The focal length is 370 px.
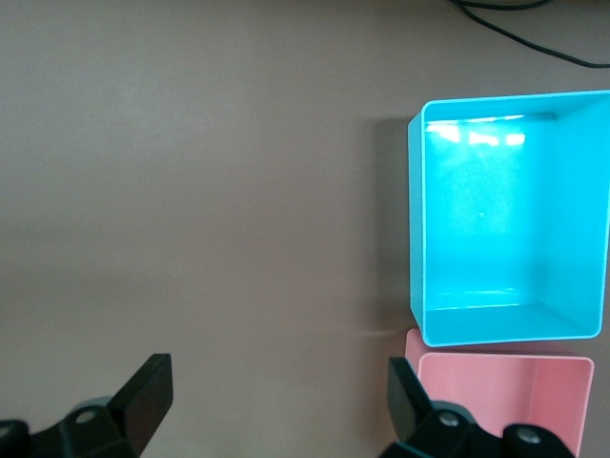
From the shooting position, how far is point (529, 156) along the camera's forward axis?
0.55m

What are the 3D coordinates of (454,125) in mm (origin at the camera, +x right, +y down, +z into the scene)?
(219, -157, 548)

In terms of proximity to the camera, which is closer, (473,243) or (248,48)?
(248,48)

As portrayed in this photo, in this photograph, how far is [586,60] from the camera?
0.53 m

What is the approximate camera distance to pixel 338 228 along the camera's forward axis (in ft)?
1.87

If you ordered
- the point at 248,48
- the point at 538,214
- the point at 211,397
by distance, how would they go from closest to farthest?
1. the point at 248,48
2. the point at 538,214
3. the point at 211,397

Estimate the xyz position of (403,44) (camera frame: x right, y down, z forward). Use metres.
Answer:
(0.139, -0.268, 0.528)

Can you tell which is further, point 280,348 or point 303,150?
point 280,348

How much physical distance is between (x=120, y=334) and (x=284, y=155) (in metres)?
0.39

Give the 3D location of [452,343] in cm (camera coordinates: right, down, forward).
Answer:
(19.3, 15.1, 48.9)

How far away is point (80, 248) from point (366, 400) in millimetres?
525

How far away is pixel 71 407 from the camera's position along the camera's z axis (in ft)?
2.03

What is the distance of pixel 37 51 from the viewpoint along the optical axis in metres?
0.53

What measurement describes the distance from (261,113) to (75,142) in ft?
0.93

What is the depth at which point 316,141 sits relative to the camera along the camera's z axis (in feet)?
1.80

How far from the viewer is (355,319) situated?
0.59 meters

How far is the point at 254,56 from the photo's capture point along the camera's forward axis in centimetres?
53.0

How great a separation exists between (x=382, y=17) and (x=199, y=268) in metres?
0.46

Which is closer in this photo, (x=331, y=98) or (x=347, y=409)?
(x=331, y=98)

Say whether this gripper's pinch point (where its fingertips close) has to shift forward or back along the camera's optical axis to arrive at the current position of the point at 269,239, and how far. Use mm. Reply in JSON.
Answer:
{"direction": "forward", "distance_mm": 410}

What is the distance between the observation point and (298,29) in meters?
0.52

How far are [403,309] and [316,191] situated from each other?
235 millimetres

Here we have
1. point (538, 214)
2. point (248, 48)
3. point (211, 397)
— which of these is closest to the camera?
point (248, 48)

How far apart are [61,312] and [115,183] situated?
0.763ft

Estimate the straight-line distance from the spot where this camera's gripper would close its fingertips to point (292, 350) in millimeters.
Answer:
460

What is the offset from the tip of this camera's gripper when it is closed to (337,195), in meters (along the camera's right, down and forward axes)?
(0.057, -0.114, 0.399)

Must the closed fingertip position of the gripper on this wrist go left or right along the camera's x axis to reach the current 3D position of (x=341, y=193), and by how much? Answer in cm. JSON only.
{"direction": "right", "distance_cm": 6.3}
